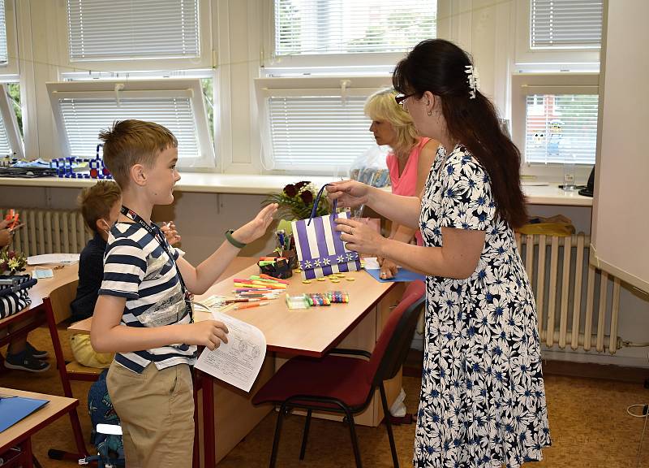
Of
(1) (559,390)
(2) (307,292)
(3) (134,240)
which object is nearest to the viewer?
(3) (134,240)

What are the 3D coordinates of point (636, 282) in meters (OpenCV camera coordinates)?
(1.15, 0.18, 2.44)

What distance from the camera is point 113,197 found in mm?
3129

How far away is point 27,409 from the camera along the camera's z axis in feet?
6.12

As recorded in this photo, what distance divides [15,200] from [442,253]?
454cm

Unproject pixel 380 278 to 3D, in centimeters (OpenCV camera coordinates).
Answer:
(25, 20, 295)

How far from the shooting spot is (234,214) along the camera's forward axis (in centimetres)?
464

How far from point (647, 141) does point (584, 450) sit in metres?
1.47

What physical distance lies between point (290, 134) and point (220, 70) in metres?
0.68

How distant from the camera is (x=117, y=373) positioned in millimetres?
1820

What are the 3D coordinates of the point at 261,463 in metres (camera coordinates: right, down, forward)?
(-0.28, 1.01, 2.90)

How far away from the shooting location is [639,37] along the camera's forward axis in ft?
7.84

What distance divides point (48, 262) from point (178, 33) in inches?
79.6

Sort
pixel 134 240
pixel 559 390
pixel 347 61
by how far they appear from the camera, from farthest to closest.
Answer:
1. pixel 347 61
2. pixel 559 390
3. pixel 134 240

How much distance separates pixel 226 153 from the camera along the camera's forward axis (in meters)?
4.77

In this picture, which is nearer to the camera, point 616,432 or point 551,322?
point 616,432

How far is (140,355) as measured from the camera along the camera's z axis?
5.93ft

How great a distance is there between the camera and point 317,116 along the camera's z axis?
450 cm

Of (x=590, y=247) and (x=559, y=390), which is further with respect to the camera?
(x=559, y=390)

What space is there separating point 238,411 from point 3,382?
1578 millimetres

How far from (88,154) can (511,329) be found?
4185 mm

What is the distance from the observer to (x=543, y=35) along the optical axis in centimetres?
395
